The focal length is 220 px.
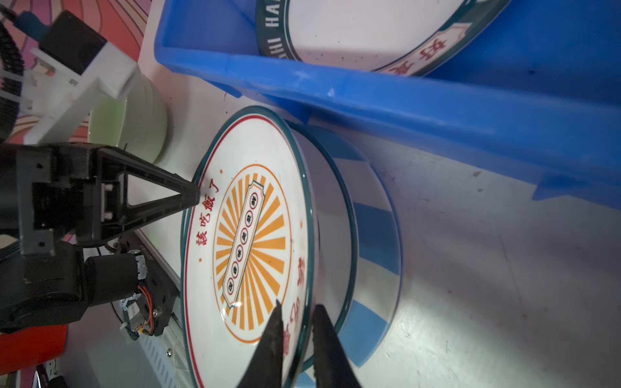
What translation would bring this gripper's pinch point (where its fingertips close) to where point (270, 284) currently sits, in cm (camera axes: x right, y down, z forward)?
(-1.7, 0.4, 4.4)

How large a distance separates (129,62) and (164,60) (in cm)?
2.5

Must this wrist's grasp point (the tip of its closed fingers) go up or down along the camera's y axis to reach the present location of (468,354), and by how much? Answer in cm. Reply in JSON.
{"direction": "down", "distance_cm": 3.7}

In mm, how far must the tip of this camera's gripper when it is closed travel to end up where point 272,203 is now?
70

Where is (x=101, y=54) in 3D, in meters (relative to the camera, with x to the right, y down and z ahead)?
(-0.137, -0.091, 0.151)

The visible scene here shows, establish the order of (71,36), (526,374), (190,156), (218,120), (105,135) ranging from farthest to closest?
(105,135) > (190,156) > (218,120) > (71,36) > (526,374)

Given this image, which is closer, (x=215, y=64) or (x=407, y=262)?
(x=215, y=64)

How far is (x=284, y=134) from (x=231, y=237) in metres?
0.105

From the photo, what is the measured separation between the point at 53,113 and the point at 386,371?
0.913 feet

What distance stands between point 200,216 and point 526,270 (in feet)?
0.800

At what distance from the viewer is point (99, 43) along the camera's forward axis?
151mm

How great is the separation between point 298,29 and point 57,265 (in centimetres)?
35.5

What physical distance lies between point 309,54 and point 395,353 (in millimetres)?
222

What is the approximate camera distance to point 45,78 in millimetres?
141

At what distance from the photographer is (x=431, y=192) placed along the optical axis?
0.466 feet

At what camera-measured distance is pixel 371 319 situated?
13.6cm

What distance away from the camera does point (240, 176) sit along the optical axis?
0.183 metres

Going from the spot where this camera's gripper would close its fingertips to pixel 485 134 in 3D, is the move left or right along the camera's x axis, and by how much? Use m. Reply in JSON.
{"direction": "right", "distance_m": 0.049}

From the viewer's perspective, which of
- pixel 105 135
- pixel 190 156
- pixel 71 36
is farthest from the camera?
pixel 105 135

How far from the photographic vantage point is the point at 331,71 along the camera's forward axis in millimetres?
81

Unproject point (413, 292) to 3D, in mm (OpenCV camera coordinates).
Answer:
(76, 62, 143)

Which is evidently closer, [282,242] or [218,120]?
[282,242]

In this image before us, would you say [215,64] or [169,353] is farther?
[169,353]

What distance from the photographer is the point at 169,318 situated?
0.969 ft

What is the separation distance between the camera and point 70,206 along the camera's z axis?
6.12 inches

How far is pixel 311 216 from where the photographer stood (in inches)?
3.47

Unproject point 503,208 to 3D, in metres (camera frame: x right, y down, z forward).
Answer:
(0.116, 0.008, 0.122)
